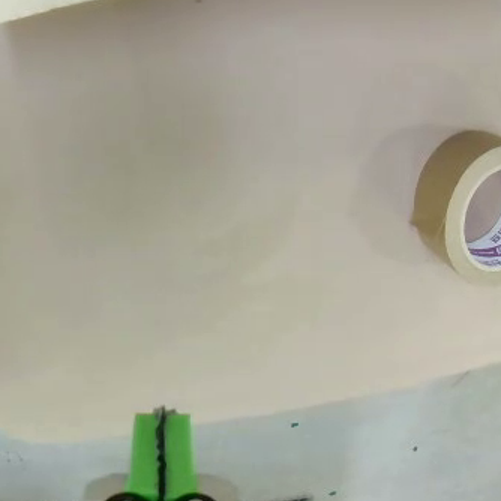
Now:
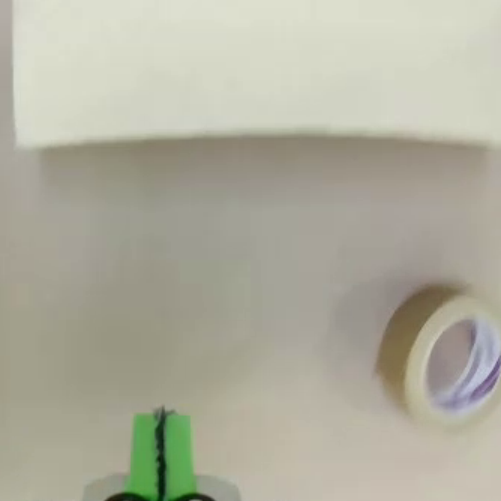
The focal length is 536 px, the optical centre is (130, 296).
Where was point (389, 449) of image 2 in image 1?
[430, 300]
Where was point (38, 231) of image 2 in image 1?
[34, 131]
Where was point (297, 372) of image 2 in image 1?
[330, 233]
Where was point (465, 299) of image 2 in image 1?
[499, 149]
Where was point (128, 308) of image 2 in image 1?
[144, 192]
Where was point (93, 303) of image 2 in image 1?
[107, 194]
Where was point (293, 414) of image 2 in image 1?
[330, 276]
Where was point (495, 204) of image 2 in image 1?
out of view
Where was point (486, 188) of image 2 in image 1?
out of view
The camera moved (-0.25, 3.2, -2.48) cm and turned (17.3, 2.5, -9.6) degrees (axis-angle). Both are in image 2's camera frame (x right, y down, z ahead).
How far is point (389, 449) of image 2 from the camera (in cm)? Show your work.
In image 1: (430, 300)
Lens distortion: too large to triangulate
Depth ≈ 41.0 cm
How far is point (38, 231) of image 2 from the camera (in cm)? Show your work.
In image 1: (34, 131)
Lens distortion: too large to triangulate
Depth ≈ 38.4 cm
